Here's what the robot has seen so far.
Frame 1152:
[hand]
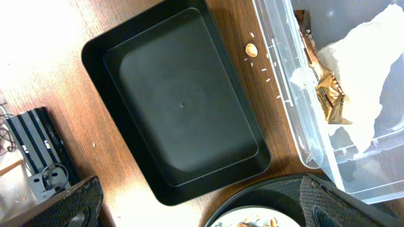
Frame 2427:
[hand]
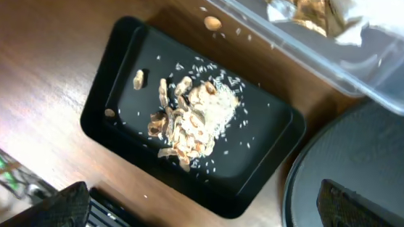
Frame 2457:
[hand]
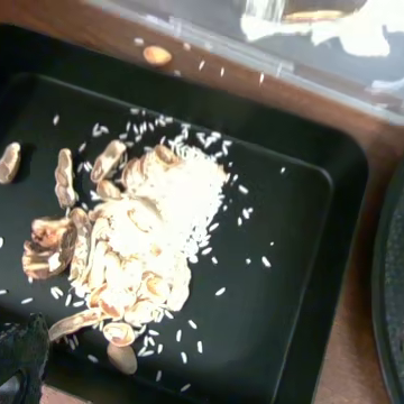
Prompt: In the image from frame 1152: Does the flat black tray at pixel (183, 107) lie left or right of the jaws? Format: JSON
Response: {"value": "left"}

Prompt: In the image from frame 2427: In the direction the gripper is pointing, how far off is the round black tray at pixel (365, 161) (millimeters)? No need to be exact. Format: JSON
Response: {"value_mm": 179}

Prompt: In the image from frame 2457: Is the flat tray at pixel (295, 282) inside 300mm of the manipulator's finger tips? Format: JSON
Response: {"value": true}

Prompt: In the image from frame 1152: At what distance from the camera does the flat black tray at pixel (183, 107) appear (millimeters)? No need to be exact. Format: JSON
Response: {"value_mm": 325}

